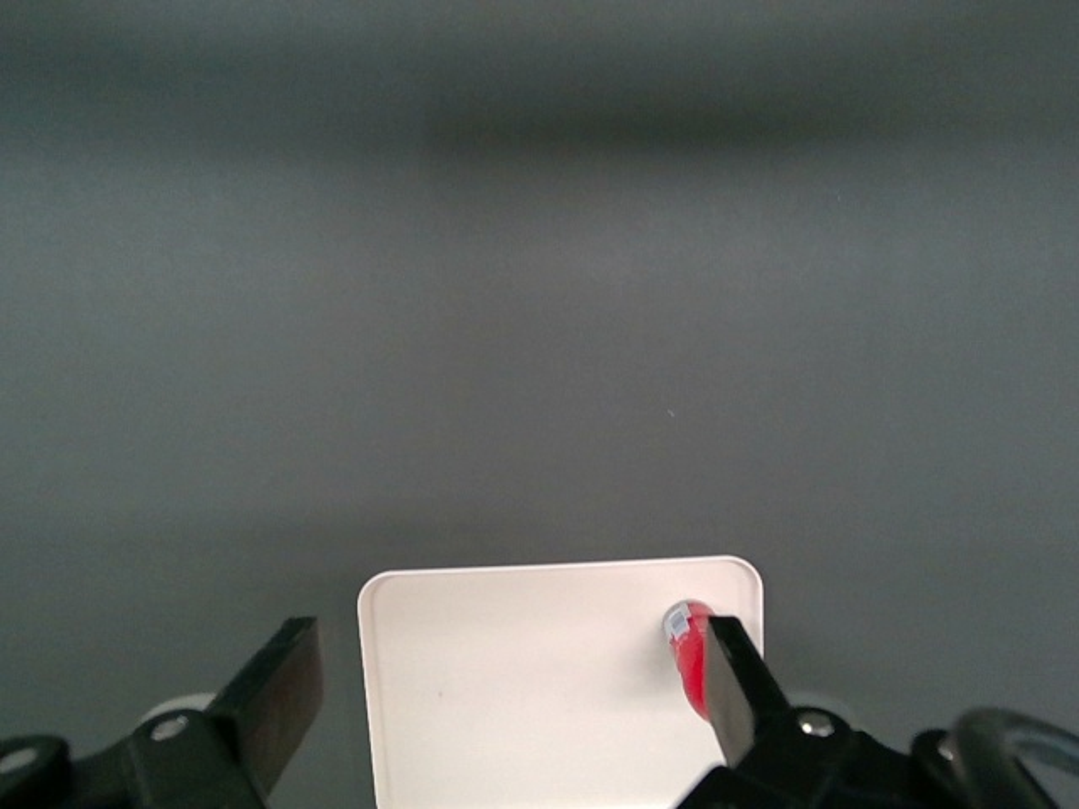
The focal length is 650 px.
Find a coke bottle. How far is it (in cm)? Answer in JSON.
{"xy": [692, 663], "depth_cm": 56.3}
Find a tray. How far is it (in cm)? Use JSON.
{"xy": [508, 676], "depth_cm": 62.6}
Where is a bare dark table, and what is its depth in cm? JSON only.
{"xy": [540, 337], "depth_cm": 59.3}
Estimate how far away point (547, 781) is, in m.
0.637
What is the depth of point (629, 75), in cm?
56.8
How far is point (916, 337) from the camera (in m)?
0.595
